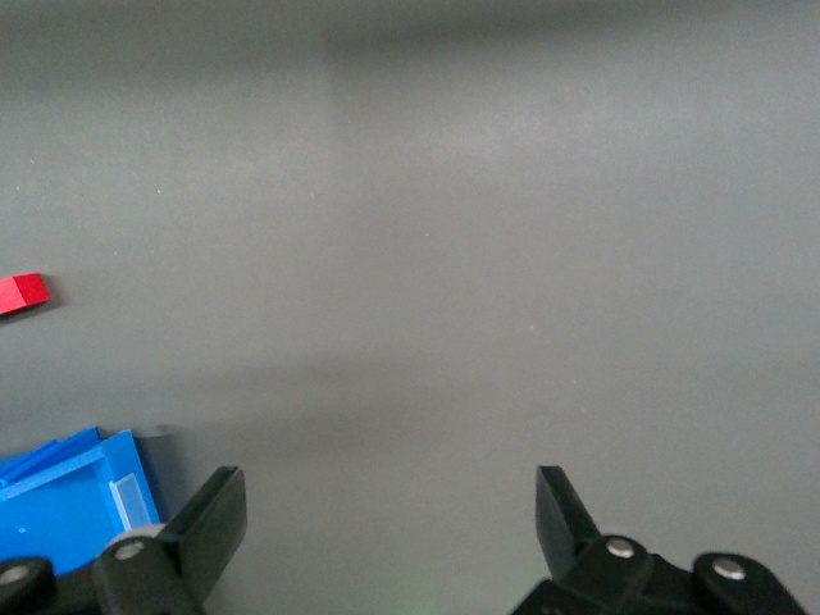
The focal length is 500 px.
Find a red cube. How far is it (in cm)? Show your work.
Position in the image: (23, 291)
Opposite edges: (17, 275), (25, 307)
Size in pixels = √((25 - 17)² + (307 - 275)²) = 33 px
True size ≈ 3.8 cm
Depth = focal length · true size / size in pixels = 500 · 3.8 / 33 = 57.6 cm
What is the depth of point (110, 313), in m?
0.595
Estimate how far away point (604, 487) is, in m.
0.617
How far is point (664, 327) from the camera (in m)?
0.573
